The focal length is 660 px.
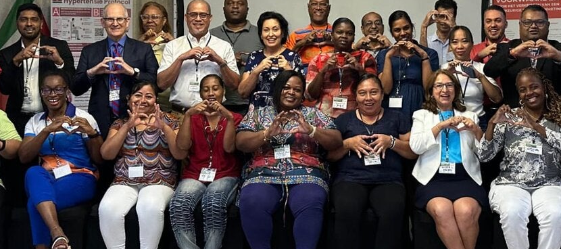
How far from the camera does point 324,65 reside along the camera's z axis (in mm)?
3932

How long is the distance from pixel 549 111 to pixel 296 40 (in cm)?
187

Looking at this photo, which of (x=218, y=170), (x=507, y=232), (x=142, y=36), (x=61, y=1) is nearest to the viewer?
(x=507, y=232)

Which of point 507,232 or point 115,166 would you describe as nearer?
point 507,232

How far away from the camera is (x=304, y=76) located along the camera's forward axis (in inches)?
161

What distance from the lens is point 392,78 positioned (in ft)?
13.1

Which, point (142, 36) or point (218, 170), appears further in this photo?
point (142, 36)

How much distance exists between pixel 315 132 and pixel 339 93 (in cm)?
60

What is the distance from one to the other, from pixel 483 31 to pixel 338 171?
3716 millimetres

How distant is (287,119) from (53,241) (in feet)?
4.34

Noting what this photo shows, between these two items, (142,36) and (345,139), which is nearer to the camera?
(345,139)

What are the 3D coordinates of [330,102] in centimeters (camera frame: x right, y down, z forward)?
(30, -13, 397)

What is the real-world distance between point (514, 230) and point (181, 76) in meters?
2.21

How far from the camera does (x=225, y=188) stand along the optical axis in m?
3.68

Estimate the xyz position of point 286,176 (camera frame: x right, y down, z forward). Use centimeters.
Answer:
(4, 28, 358)

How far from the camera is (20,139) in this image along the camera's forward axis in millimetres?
3825

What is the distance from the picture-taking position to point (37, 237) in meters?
3.61

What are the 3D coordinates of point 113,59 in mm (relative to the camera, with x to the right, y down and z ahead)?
(-966, -376, 4002)

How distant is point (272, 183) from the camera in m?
3.56

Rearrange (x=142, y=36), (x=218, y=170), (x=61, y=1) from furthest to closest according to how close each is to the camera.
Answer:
(x=61, y=1) > (x=142, y=36) > (x=218, y=170)

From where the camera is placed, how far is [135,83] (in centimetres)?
416

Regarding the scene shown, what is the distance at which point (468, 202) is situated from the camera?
10.8 ft

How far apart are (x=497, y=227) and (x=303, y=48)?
1799 millimetres
